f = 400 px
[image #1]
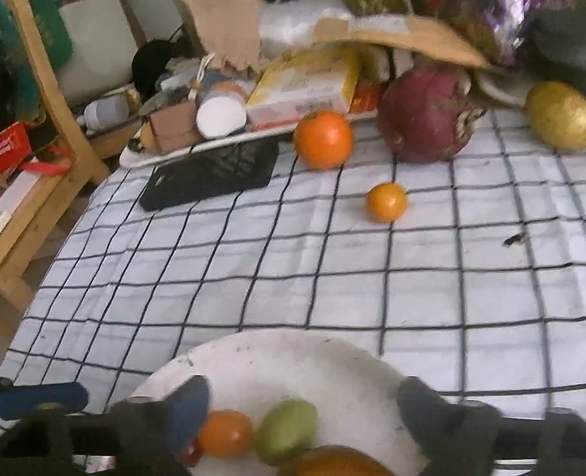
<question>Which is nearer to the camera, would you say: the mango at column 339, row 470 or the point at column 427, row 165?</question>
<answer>The mango at column 339, row 470</answer>
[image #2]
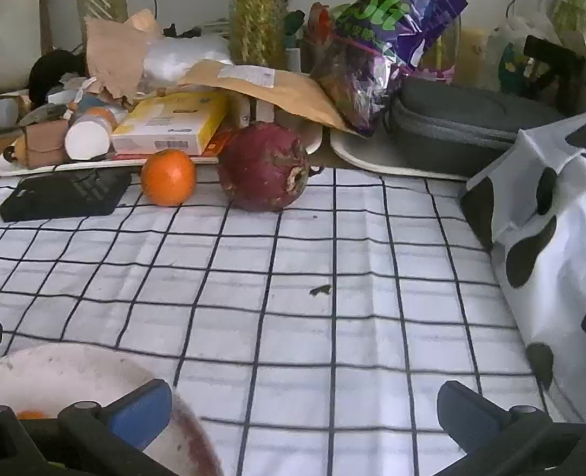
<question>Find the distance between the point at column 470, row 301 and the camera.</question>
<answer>~27.1 cm</answer>
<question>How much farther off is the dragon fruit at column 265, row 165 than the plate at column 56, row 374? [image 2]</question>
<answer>~10.9 cm</answer>
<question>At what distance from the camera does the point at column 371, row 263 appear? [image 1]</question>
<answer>~26.2 cm</answer>
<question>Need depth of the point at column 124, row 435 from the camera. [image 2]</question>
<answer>~9.0 cm</answer>
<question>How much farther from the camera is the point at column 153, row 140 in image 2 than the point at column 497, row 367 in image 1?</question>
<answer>23.0 cm</answer>
